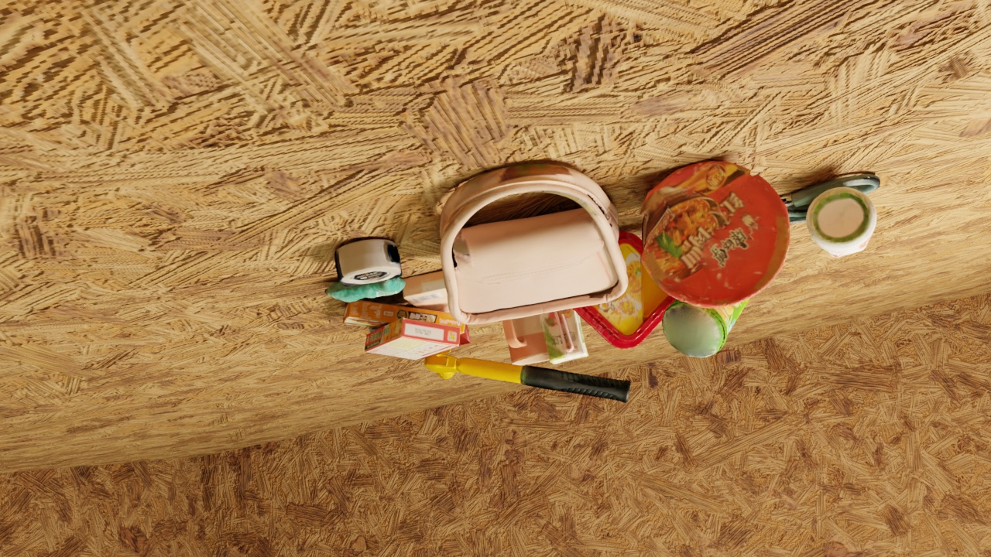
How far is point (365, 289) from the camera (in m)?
0.816
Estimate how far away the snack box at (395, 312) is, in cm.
94.3
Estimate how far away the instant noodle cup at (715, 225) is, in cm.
70.9
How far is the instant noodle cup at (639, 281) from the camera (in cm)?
88.3
